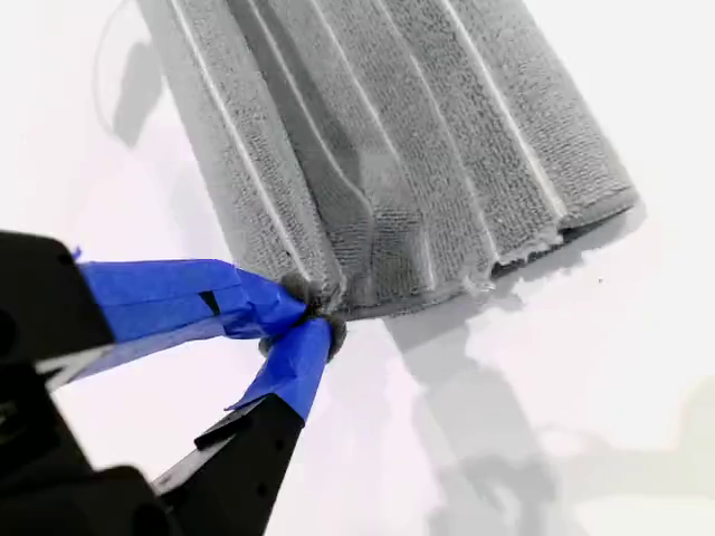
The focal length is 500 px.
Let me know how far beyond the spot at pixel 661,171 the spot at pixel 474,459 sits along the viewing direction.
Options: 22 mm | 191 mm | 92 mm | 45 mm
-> 45 mm
